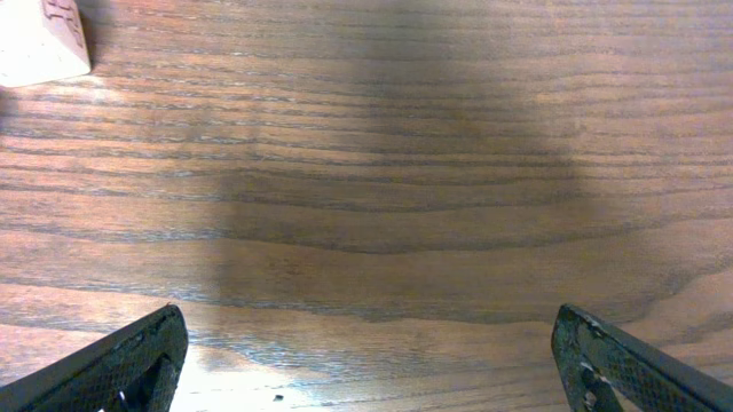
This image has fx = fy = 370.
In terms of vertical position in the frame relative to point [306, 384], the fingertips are further up.
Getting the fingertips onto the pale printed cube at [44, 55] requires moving 11.2 cm to the left, 6.5 cm up and 6.7 cm forward.
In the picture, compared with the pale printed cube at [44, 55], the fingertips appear lower.
